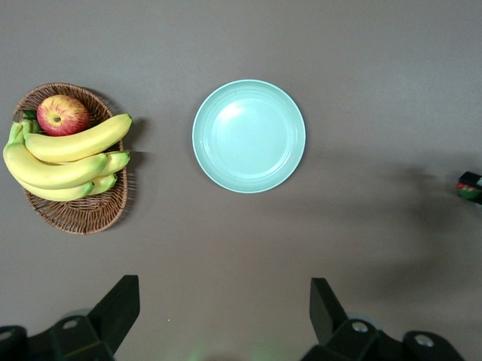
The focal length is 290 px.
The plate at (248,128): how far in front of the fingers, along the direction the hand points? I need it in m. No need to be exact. 0.38
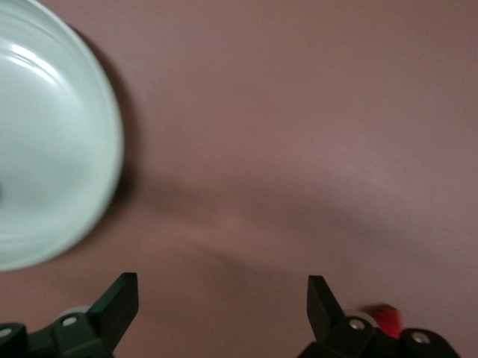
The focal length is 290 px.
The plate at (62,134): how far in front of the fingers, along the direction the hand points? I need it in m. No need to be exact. 0.06
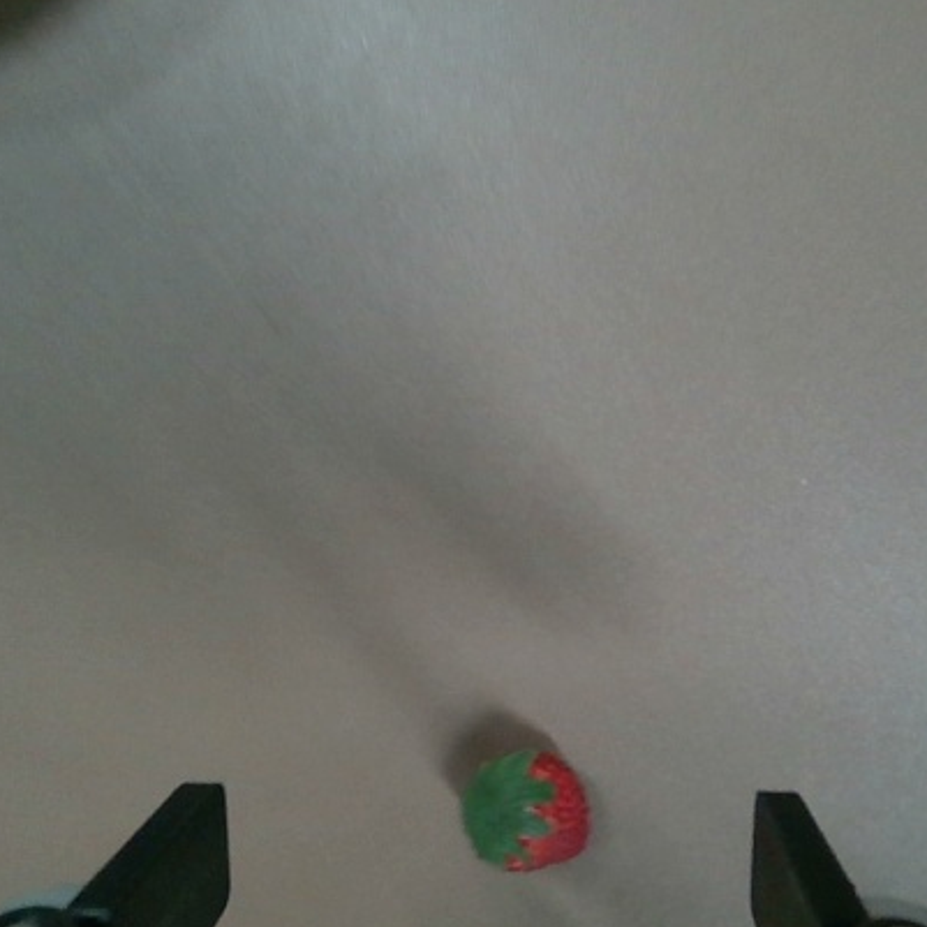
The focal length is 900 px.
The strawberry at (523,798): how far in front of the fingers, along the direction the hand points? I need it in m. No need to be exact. 0.07
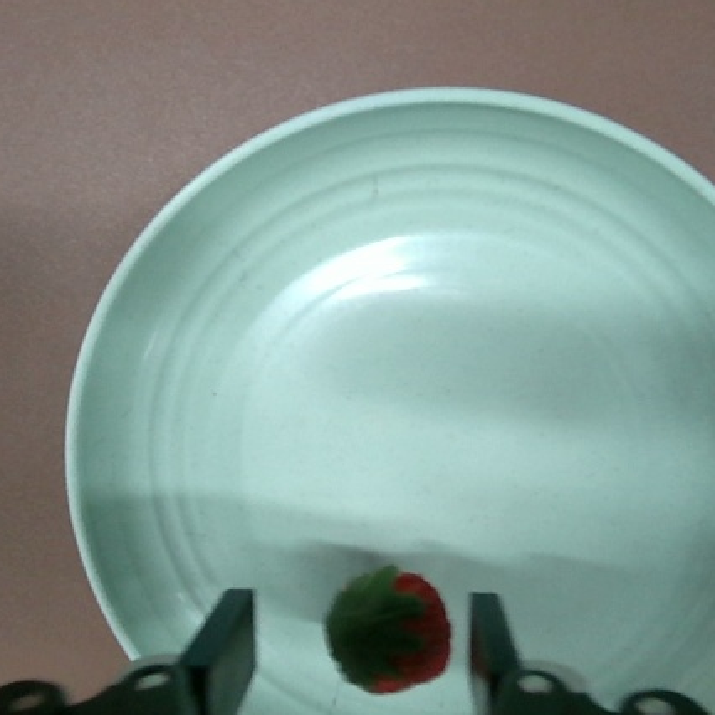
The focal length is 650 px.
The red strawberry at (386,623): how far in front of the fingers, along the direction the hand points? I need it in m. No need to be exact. 0.01
